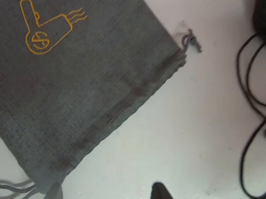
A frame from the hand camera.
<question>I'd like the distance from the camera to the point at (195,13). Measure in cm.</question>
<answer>28.9 cm</answer>
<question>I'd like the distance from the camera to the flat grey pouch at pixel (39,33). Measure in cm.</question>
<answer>23.1 cm</answer>
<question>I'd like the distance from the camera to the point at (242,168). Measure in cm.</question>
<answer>28.9 cm</answer>
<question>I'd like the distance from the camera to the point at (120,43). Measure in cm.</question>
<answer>26.1 cm</answer>
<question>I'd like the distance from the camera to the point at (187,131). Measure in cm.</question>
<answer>27.6 cm</answer>
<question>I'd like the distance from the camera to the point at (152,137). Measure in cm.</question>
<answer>26.5 cm</answer>
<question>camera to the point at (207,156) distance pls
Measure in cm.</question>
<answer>28.1 cm</answer>
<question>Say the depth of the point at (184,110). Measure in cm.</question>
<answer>27.7 cm</answer>
